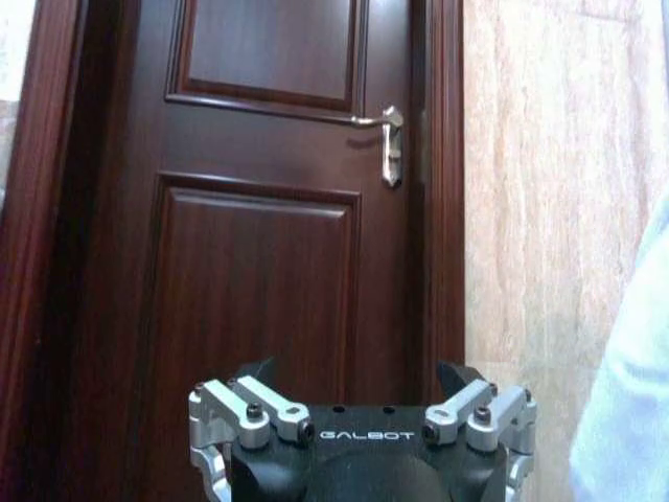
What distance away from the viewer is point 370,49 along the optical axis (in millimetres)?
850

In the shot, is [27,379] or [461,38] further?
[461,38]

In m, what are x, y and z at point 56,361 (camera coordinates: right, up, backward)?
(-0.537, -0.151, -0.638)

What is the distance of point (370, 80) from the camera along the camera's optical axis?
83.9 centimetres

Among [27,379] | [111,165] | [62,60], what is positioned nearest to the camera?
[27,379]

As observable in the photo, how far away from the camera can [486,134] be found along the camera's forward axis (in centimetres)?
74.3

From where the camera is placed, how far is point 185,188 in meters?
0.76

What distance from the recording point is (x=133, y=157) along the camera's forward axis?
2.468 ft

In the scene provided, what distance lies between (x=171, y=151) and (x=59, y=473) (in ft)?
1.73

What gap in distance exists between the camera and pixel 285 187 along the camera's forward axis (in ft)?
2.56

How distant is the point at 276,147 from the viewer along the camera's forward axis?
0.79 meters

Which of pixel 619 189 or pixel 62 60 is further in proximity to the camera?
pixel 619 189

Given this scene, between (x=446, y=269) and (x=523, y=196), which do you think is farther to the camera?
(x=523, y=196)

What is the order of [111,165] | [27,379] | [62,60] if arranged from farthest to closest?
[111,165] > [62,60] > [27,379]

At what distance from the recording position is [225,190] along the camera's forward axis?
30.13 inches

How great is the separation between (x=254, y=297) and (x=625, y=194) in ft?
2.79

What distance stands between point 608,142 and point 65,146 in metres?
1.15

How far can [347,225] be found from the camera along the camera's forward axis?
2.577 ft

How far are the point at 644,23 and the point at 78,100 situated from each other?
128.4 centimetres

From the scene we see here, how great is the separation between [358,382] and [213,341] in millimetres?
318

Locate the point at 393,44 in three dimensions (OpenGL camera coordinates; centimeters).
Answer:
(13.4, 39.9, -85.9)

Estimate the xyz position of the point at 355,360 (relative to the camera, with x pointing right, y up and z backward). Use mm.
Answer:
(34, -175, -752)

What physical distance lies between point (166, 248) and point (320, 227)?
0.34 metres
